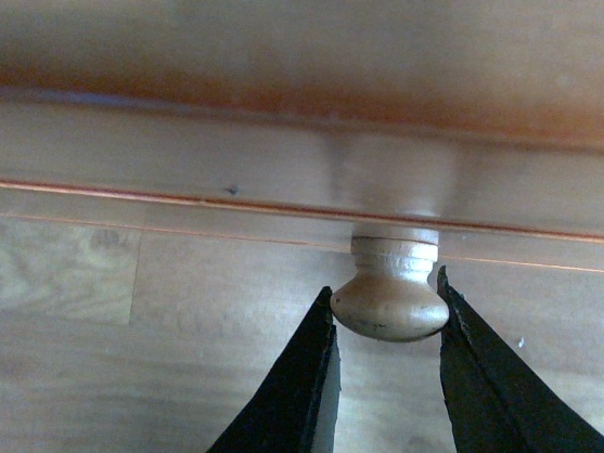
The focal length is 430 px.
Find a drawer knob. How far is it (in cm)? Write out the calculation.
Pixel: (388, 299)
Endpoints: (387, 341), (394, 239)
Span in pixels = sqrt((394 - 387)**2 + (341 - 239)**2) = 102 px
Real span ~ 2.0 cm
Distance from the camera = focal length * real span / span in pixels = 430 * 2.0 / 102 = 8.4 cm
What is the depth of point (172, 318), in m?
0.40
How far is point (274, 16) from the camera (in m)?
0.05
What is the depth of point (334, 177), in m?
0.07
